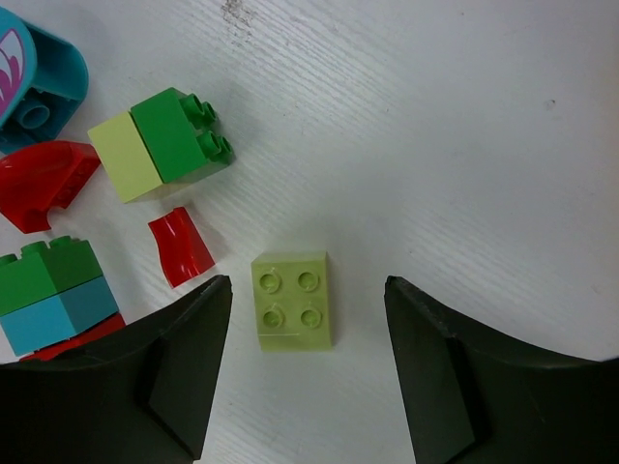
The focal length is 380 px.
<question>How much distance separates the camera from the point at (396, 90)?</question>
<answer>16.3 centimetres</answer>
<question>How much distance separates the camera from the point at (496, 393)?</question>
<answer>6.1 centimetres</answer>
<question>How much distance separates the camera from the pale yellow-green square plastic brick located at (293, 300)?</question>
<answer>16.1 centimetres</answer>
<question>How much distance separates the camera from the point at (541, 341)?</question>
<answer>17.3 centimetres</answer>
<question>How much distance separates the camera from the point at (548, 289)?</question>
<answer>16.9 centimetres</answer>
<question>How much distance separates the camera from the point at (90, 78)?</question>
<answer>17.4 centimetres</answer>
